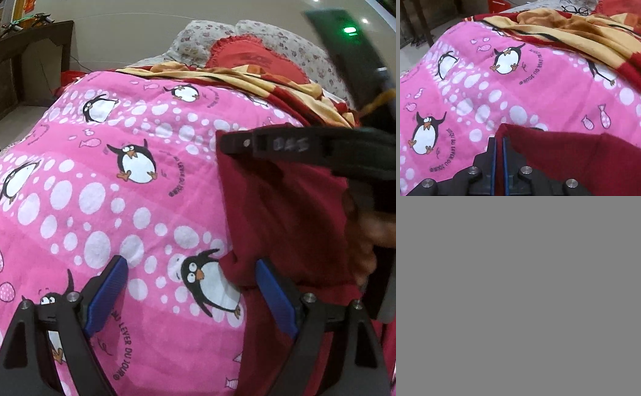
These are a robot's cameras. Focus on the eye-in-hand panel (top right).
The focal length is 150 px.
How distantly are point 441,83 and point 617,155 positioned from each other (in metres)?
0.220

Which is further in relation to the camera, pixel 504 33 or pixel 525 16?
pixel 525 16

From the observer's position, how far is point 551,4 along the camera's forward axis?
1.802 feet

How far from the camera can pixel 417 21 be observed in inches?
53.81

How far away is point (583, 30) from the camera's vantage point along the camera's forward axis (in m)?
0.189

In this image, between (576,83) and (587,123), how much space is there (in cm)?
4.2

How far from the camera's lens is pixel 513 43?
0.625 feet

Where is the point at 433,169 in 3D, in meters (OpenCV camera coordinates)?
(-0.088, 0.075, 0.119)

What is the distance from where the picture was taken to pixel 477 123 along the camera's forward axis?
14.9 cm

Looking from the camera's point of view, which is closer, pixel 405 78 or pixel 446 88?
pixel 446 88

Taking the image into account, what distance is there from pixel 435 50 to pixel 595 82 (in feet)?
0.936

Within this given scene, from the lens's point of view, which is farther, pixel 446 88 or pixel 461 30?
pixel 461 30

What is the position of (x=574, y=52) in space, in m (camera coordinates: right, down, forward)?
(0.067, -0.055, 0.164)

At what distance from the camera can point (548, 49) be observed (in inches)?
6.73

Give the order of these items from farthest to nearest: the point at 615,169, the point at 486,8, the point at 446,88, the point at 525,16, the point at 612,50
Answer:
the point at 486,8 → the point at 525,16 → the point at 446,88 → the point at 612,50 → the point at 615,169

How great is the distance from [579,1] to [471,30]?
24.24 inches

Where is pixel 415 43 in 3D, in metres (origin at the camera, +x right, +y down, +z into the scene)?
(-1.248, -0.692, 1.369)

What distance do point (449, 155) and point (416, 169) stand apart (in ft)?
0.146

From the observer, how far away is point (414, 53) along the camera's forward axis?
1272 mm

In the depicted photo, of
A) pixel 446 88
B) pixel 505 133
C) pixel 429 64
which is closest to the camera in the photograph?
pixel 505 133

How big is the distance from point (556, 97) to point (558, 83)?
0.051 ft

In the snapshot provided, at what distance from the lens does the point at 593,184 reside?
84mm

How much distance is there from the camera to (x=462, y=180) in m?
0.061
